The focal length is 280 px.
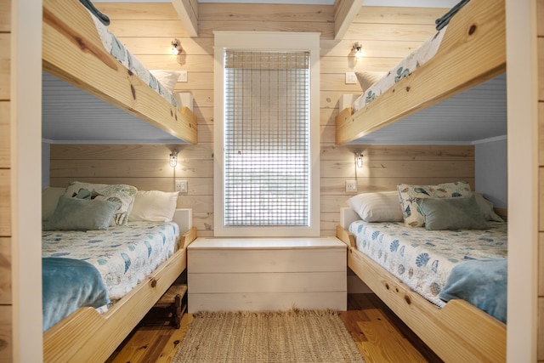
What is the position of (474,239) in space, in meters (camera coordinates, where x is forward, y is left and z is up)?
(1.52, -1.09, -0.31)

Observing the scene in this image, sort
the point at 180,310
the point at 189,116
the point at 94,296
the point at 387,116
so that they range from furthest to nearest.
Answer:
the point at 189,116 → the point at 180,310 → the point at 387,116 → the point at 94,296

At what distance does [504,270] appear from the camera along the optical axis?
85 cm

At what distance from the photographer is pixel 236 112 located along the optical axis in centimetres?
243

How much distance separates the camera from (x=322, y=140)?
2.46 m

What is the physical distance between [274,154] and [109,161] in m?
1.40

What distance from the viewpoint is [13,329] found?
0.60 m

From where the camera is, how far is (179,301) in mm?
1867

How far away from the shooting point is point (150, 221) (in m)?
2.18

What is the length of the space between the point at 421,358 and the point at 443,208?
889 millimetres

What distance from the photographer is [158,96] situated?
1562 mm

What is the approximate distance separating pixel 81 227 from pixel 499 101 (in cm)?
233

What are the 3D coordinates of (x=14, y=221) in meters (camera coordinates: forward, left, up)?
(0.60, 0.54, -0.08)

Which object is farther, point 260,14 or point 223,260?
point 260,14

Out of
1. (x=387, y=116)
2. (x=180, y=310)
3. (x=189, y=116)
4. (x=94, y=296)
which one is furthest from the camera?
(x=189, y=116)

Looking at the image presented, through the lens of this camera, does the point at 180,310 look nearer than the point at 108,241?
No

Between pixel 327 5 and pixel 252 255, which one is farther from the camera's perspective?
pixel 327 5

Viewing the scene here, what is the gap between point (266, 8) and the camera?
243cm

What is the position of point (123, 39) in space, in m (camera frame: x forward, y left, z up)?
(2.41, 1.26, 1.21)

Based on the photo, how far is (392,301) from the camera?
4.68 ft

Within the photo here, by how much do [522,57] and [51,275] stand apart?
4.49 ft

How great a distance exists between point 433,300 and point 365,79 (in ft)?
5.32

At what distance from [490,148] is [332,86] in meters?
1.40
